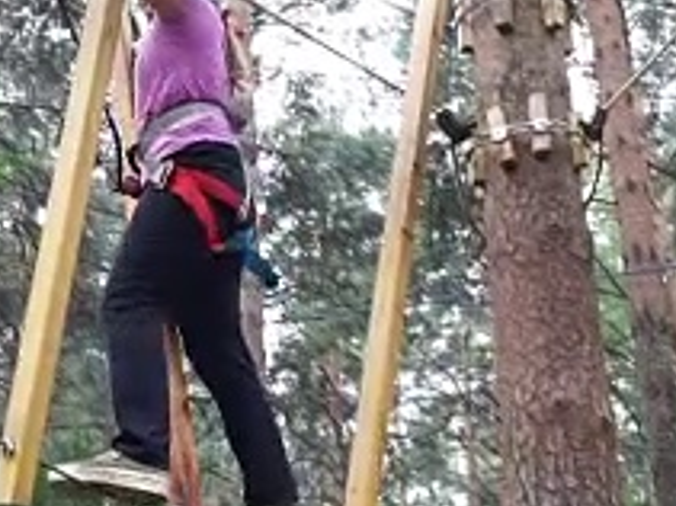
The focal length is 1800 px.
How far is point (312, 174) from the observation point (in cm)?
1626

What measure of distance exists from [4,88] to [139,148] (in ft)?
45.9

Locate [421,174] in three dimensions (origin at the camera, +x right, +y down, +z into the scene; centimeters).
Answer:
(20, -19, 443)

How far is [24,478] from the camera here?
3191mm

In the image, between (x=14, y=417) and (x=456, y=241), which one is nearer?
(x=14, y=417)

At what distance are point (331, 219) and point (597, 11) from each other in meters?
3.86

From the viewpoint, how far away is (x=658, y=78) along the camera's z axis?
763 inches

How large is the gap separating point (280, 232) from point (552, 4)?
10.6 meters

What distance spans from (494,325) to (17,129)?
1033cm

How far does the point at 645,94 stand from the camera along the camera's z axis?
17666mm

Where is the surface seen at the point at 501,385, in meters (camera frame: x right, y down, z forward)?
(0.50, 0.41, 5.53)

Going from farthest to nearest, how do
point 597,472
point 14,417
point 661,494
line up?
point 661,494, point 597,472, point 14,417

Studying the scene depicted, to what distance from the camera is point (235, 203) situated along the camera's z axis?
3985mm

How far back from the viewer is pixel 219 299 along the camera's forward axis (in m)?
4.10

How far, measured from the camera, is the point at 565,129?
5.67 m

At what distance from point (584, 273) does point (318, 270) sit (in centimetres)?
1084

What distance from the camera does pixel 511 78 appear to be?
5784 millimetres

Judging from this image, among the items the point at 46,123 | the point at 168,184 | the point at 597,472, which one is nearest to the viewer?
the point at 168,184

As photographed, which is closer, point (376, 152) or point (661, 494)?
point (661, 494)

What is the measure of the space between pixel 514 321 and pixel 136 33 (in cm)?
149

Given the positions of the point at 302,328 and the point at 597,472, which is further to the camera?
the point at 302,328

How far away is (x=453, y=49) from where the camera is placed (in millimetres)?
16151

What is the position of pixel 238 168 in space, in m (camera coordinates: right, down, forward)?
(-0.22, -0.19, 4.02)
